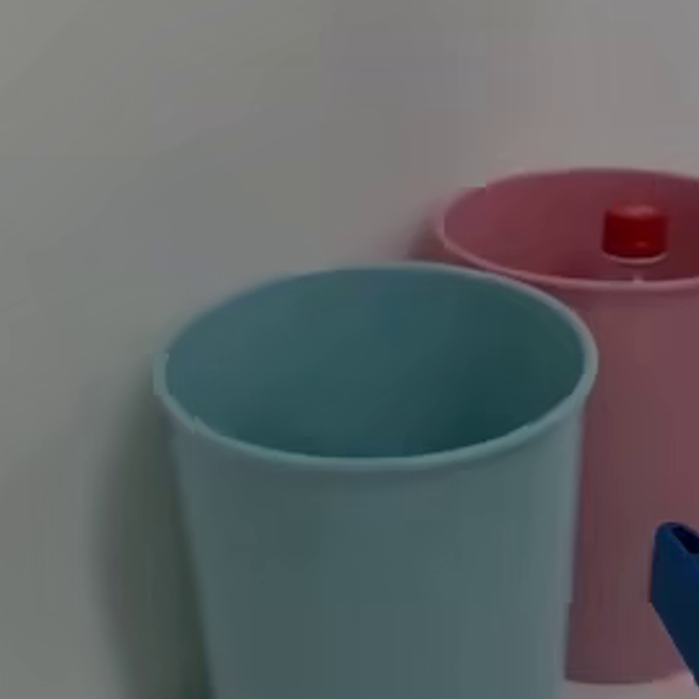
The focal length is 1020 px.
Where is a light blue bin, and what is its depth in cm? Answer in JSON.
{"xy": [378, 585], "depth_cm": 34.1}
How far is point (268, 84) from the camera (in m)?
0.444
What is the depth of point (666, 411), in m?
0.450
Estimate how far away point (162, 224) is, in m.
0.423
